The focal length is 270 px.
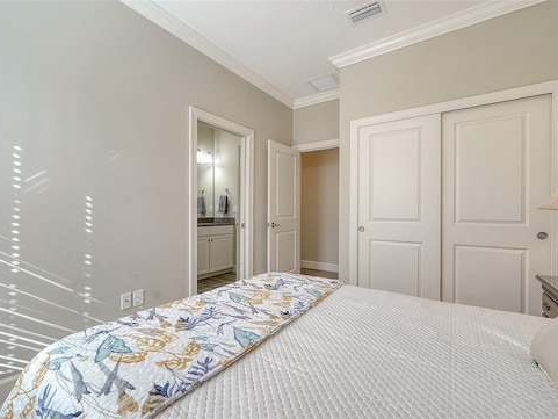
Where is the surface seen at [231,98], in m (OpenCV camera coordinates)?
(-0.51, -1.22, 2.99)

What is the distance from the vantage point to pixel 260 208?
3422 mm

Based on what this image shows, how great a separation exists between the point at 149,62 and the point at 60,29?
1.91 feet

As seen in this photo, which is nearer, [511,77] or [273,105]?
[511,77]

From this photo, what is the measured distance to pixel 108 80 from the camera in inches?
77.3

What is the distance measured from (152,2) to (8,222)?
188 cm

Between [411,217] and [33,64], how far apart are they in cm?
298

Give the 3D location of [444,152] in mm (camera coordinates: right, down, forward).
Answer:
(1469, -503, 2402)

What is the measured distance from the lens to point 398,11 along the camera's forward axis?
224cm

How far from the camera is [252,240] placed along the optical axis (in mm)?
3257

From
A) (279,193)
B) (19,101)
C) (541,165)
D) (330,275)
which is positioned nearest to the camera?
(19,101)

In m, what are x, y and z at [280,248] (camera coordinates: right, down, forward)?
(0.02, 0.52, 3.61)

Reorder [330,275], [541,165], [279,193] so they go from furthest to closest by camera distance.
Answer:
[330,275] → [279,193] → [541,165]

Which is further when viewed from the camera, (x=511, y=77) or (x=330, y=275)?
(x=330, y=275)

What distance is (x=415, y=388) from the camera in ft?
2.12

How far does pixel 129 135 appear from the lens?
2077 millimetres

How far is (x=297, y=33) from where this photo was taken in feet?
8.23

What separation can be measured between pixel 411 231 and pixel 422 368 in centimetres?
200

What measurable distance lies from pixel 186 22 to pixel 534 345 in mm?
2991

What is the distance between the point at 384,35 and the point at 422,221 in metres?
1.76

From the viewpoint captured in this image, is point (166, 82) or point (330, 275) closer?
point (166, 82)

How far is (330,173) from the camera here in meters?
5.15

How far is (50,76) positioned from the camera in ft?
5.55
